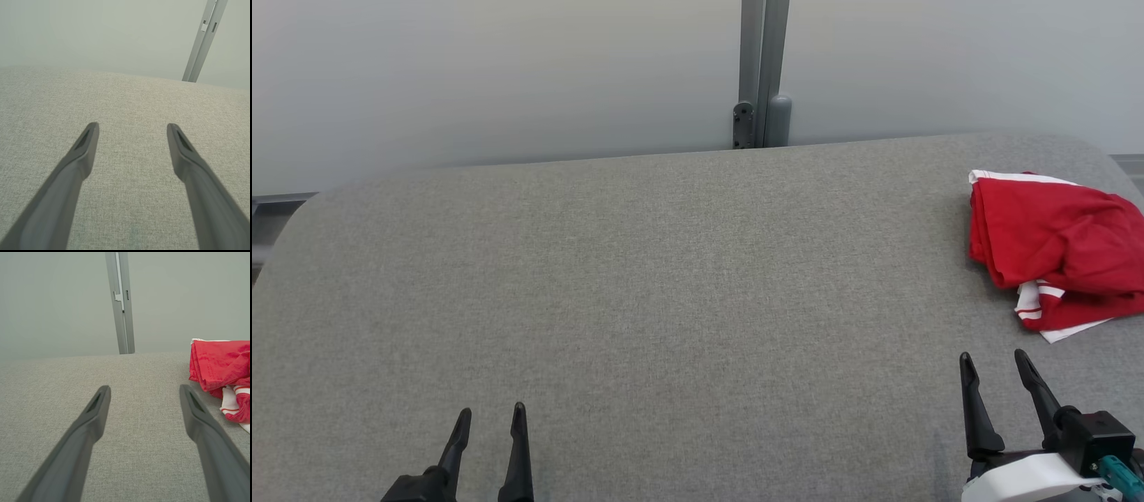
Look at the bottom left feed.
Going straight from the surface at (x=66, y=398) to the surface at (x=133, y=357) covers 21.2 cm.
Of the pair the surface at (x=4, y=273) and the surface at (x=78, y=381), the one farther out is the surface at (x=4, y=273).
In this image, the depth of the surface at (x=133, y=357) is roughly 45.7 cm.
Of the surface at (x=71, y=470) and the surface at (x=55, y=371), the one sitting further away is the surface at (x=55, y=371).
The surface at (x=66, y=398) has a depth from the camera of 31.2 cm.
